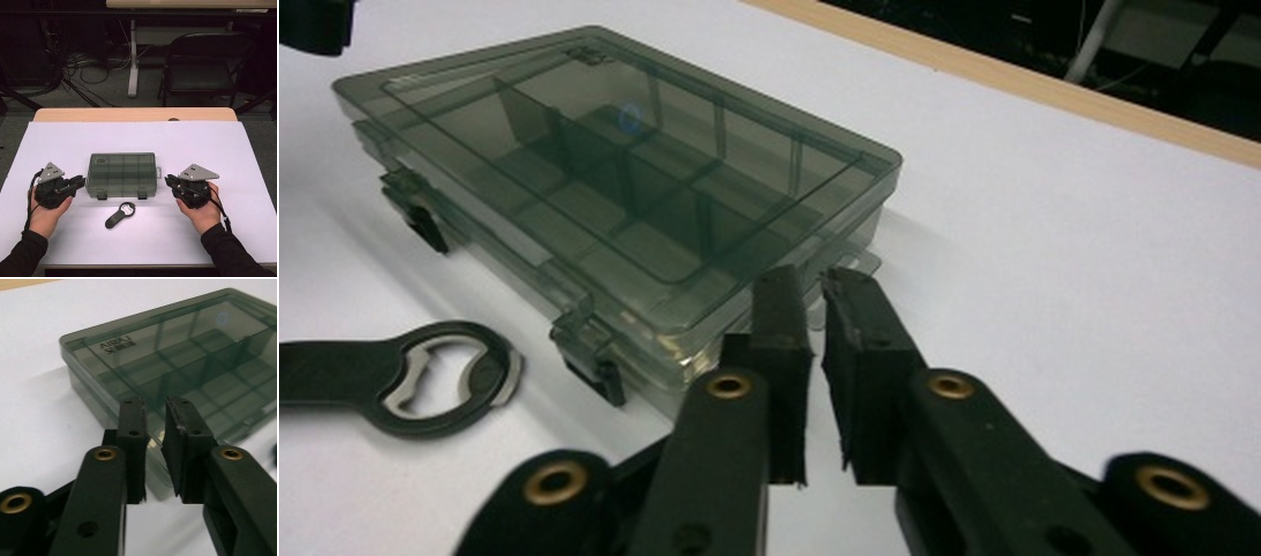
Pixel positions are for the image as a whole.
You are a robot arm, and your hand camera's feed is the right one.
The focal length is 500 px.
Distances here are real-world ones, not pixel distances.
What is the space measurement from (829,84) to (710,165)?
0.123 m

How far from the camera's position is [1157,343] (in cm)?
20.4

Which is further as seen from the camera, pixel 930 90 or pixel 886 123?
pixel 930 90

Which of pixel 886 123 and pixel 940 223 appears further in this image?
pixel 886 123

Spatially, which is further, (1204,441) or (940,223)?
(940,223)

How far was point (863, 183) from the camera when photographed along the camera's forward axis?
8.19 inches

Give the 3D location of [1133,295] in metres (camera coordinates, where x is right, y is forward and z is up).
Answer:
(0.162, 0.221, -0.007)

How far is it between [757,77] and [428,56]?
229 millimetres

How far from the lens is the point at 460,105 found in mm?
242

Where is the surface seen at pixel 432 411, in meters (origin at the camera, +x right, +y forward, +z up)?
(-0.116, 0.172, -0.046)

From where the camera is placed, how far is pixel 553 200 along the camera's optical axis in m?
0.248

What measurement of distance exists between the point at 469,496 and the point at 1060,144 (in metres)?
0.339

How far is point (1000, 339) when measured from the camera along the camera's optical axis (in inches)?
7.99

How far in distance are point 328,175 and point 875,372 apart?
0.311m

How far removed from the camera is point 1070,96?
0.389 meters

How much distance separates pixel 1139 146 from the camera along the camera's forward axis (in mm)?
301

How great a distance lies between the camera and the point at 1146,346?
0.667 ft
